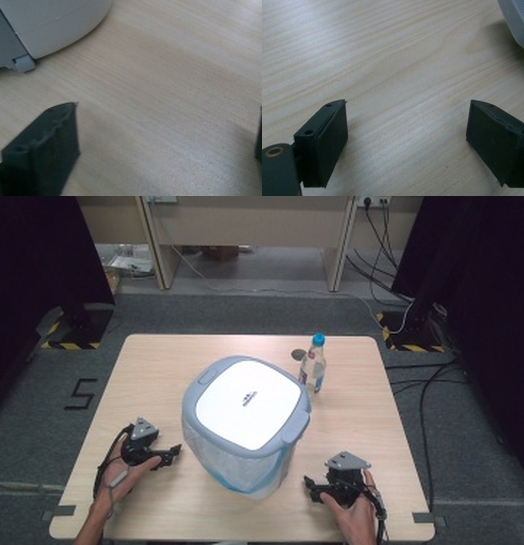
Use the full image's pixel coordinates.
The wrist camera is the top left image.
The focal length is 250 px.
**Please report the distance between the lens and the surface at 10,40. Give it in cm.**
11.3 cm.

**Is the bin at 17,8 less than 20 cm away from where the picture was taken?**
Yep.

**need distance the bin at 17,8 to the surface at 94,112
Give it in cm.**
5.4 cm

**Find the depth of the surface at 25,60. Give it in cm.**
Estimated at 12.4 cm.

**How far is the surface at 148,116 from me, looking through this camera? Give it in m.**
Somewhere near 0.114 m.

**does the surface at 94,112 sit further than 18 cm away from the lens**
Nope.

